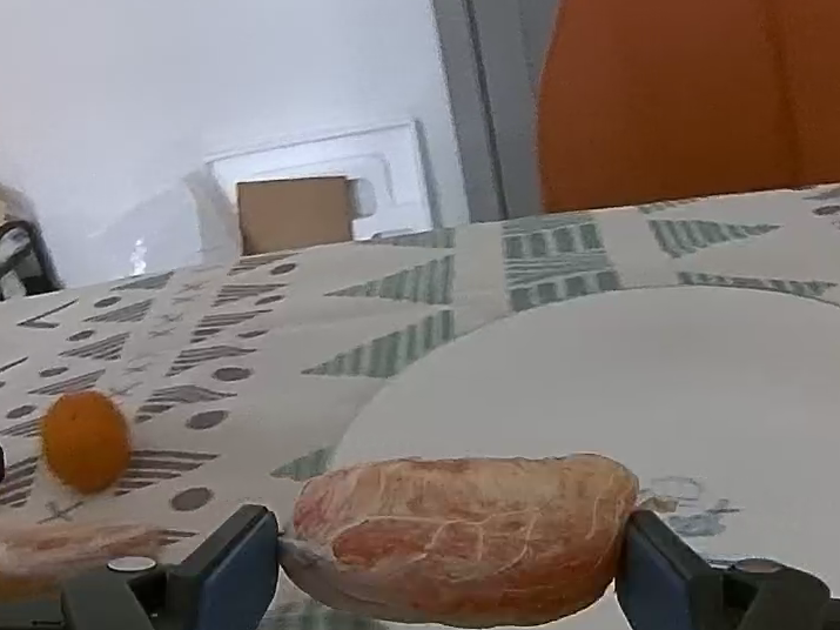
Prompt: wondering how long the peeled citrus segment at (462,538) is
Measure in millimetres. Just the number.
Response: 48

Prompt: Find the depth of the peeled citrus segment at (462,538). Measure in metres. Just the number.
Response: 0.122

